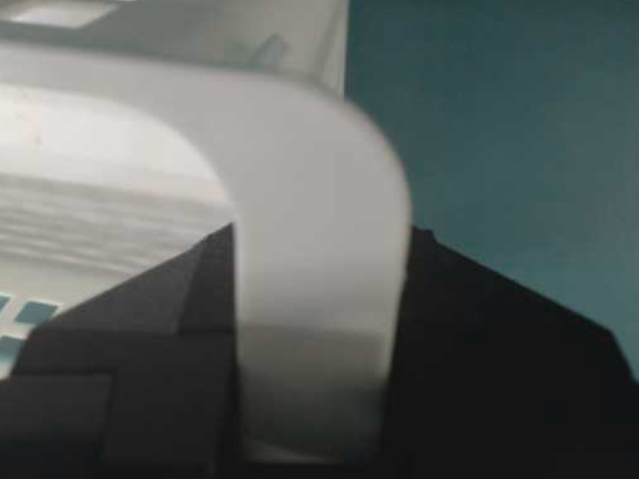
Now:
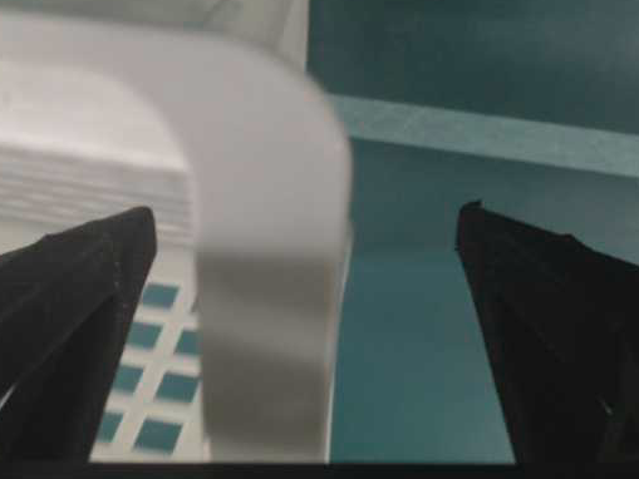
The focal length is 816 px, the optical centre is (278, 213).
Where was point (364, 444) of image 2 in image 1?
out of view
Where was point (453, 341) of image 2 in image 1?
out of view
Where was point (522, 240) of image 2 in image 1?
on the gripper
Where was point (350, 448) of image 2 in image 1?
out of view
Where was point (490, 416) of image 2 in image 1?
out of view
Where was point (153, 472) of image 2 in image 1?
on the gripper
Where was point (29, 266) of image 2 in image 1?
on the gripper
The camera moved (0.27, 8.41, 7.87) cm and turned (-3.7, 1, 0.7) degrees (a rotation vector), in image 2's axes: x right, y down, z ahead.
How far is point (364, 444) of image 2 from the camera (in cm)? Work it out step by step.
Match in image 1: out of view, so can't triangulate
Depth by eye ≈ 28.4 cm
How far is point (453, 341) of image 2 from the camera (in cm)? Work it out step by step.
Match in image 1: out of view, so can't triangulate
Depth by eye ≈ 25.1 cm
